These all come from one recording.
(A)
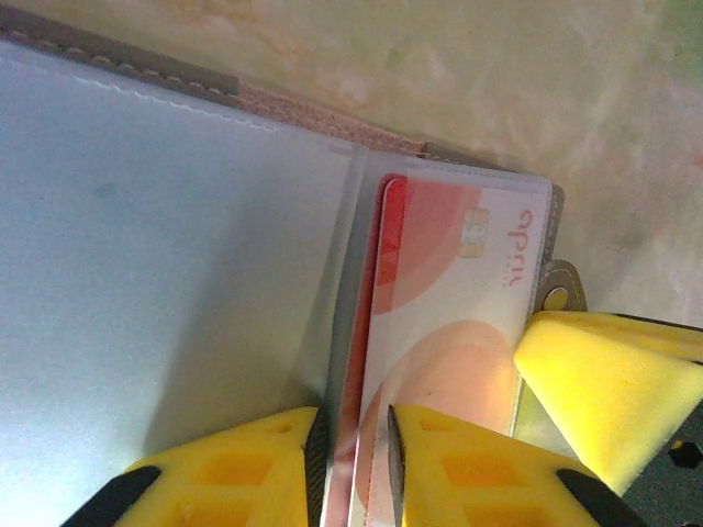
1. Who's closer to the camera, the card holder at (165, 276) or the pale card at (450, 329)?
the card holder
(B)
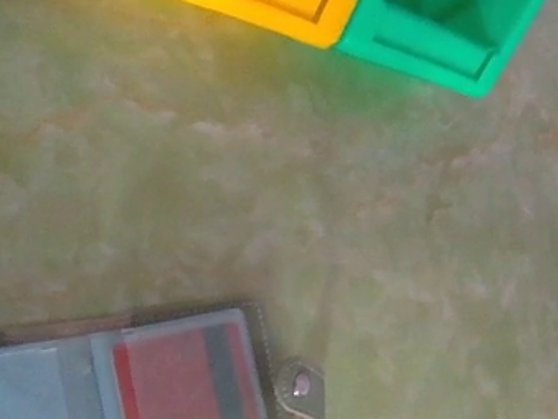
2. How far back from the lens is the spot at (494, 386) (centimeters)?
36.4 centimeters
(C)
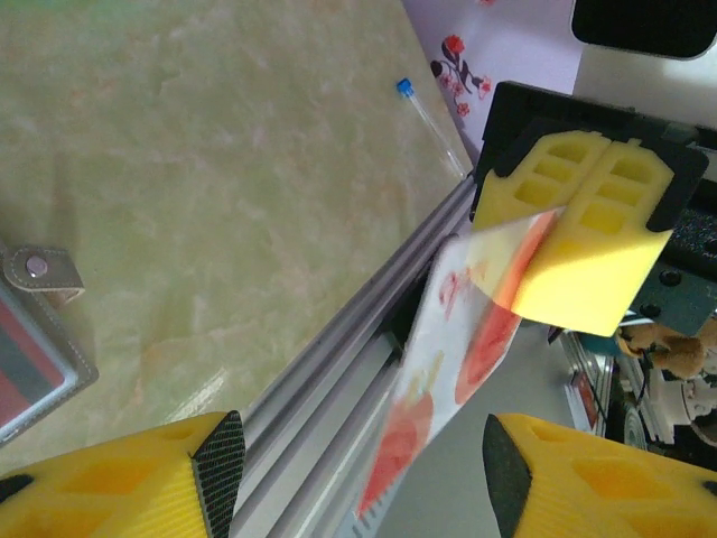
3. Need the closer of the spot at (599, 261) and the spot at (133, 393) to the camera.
the spot at (599, 261)
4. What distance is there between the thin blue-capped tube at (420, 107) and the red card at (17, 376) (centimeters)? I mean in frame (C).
50.3 centimeters
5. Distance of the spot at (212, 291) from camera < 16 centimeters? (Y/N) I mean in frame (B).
N
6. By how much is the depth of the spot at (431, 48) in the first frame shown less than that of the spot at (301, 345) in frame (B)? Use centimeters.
19.4 centimeters
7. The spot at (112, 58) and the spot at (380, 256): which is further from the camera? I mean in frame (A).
the spot at (380, 256)
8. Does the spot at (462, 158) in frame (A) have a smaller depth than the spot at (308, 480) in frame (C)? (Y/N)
Y
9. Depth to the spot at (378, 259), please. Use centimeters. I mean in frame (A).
8.5 centimeters
